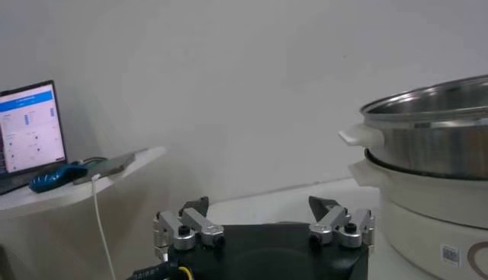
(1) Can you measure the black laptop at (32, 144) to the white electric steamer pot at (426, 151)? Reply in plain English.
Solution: The distance is about 91.9 cm.
